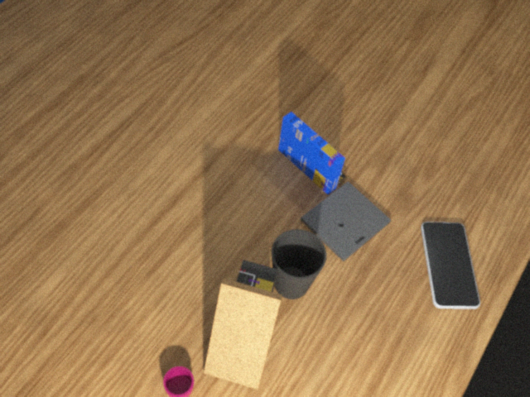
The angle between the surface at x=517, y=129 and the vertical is 90°.
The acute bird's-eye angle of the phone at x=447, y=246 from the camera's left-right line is 89°.
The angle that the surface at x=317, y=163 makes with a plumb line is 0°.
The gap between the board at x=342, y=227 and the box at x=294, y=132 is 0.5 cm.
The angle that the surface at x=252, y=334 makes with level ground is 62°.
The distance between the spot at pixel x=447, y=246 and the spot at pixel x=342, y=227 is 18.3 cm.
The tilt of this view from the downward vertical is 32°.
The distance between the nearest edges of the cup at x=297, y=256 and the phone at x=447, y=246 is 20.0 cm.
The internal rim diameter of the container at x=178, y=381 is 3.8 cm.
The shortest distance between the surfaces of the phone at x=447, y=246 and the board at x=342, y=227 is 5.4 cm.
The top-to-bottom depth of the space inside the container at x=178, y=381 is 2.7 cm.
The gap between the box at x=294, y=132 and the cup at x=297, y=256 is 14.6 cm.
